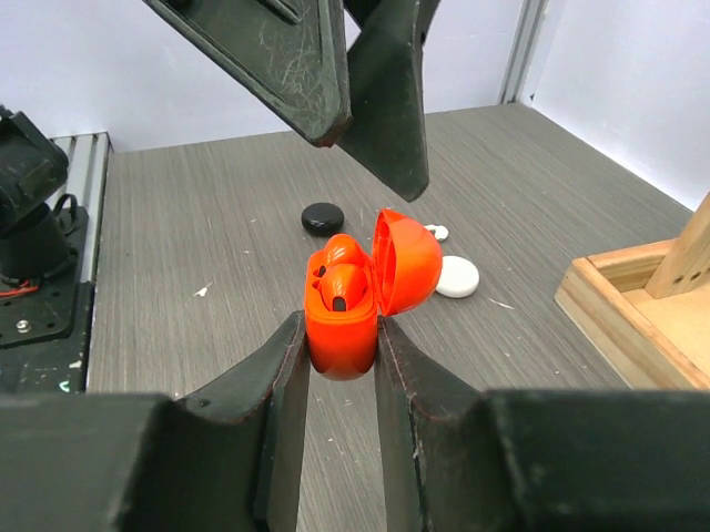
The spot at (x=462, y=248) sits 483 mm from the camera.
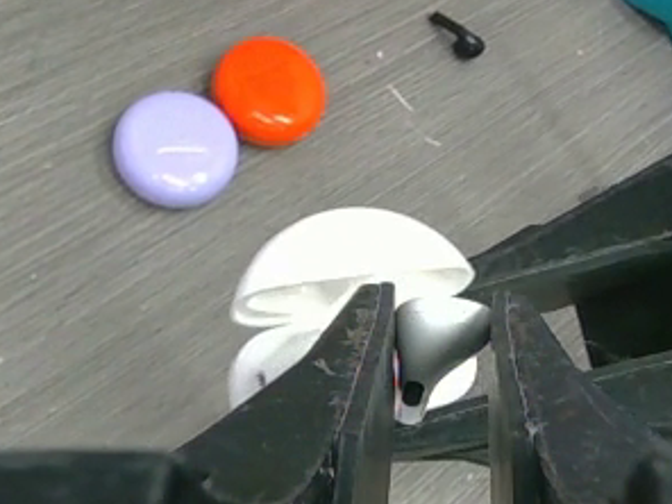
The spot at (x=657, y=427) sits 86 mm from the camera.
